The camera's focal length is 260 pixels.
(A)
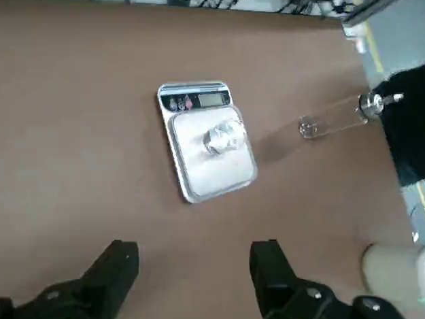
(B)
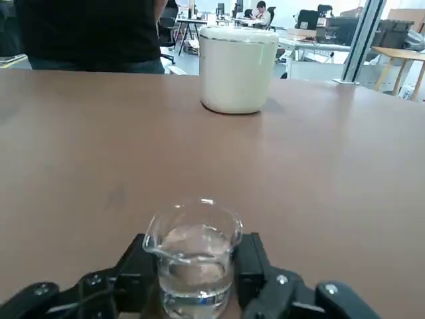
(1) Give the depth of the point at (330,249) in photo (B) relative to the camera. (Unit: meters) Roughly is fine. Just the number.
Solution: 0.21
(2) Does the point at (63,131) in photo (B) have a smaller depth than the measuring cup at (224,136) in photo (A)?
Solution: Yep
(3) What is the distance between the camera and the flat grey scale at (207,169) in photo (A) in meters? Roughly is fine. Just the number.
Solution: 0.44
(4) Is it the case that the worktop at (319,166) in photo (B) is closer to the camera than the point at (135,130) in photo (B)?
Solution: Yep
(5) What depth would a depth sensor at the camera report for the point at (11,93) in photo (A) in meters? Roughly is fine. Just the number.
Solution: 0.34
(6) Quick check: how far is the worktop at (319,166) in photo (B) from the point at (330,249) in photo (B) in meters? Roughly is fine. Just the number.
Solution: 0.14
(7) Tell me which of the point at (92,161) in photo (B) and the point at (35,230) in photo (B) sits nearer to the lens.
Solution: point at (35,230) in photo (B)
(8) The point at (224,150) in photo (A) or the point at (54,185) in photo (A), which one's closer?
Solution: point at (54,185) in photo (A)
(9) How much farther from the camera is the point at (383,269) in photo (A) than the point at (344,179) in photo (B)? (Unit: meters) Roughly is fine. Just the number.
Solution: 0.31
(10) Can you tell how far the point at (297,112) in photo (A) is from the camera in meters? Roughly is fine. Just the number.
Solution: 0.64
